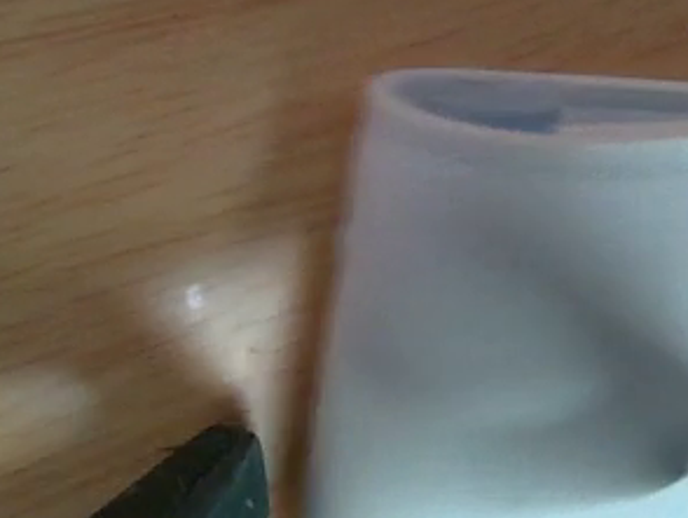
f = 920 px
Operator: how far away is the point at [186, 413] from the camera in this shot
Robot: 9.8 centimetres
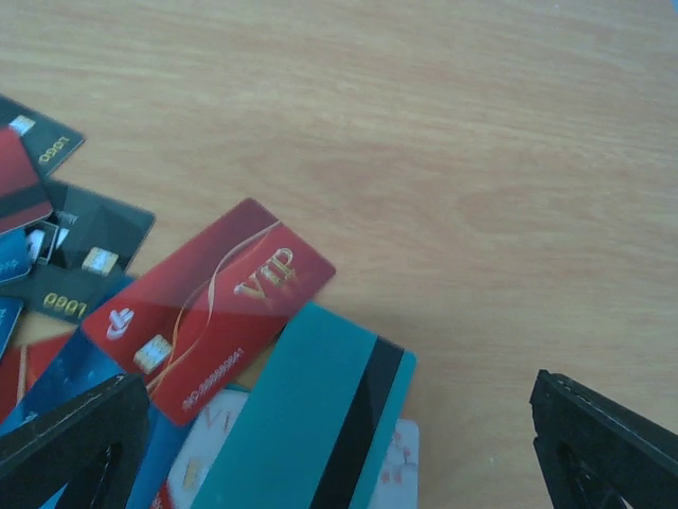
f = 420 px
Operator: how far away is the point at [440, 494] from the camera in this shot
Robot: 15.1 centimetres
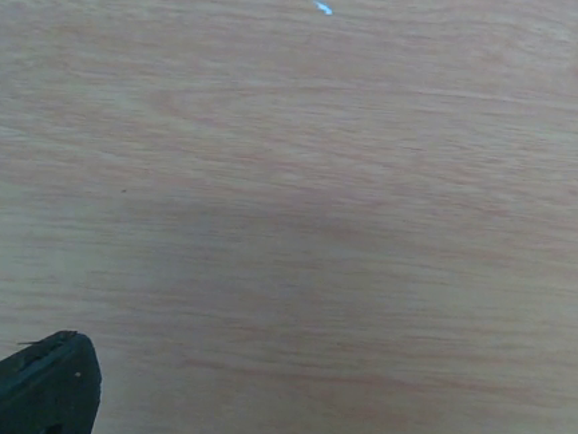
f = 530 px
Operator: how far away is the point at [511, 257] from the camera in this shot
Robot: 17.7 centimetres
